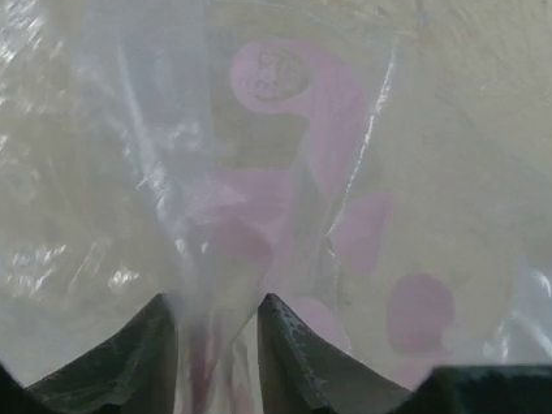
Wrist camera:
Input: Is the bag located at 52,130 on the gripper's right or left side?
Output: left
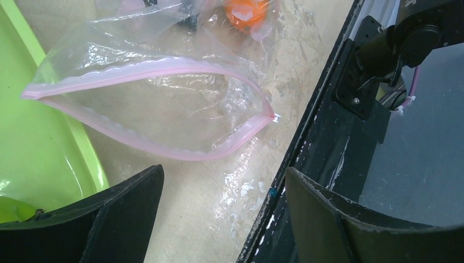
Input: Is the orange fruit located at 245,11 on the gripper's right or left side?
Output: right
